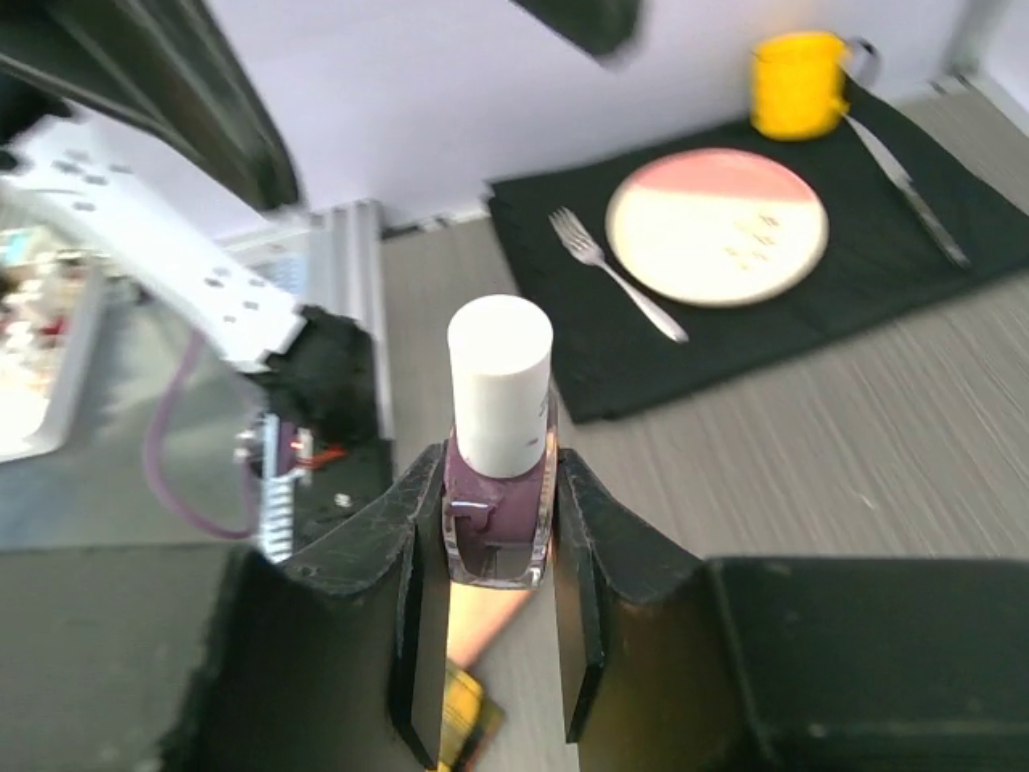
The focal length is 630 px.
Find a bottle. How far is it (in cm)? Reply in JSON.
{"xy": [502, 446], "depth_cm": 10.6}
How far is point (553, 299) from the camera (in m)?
0.634
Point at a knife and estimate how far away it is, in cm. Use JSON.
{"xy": [888, 161], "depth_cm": 64.8}
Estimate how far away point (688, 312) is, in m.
0.597
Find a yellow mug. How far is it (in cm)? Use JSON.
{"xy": [798, 68], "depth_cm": 63.8}
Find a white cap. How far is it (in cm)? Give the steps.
Location: (499, 336)
Opposite edges: (454, 386), (549, 386)
Span in the image = 549 - 454 = 95 px
True span: about 1.5 cm
Distance from the camera = focal length * true span / span in the image = 630 * 1.5 / 95 = 9.9 cm
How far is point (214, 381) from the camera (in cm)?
67.6
